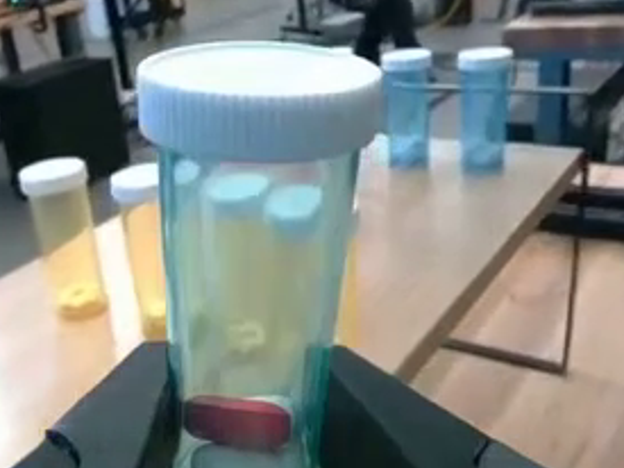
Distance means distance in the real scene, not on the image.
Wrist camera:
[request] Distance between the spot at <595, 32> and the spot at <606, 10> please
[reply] roughly 3.6 inches
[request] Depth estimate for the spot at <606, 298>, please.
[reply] 22.7 inches or so.
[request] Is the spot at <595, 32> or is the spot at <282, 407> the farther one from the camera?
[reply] The spot at <595, 32> sits farther back.
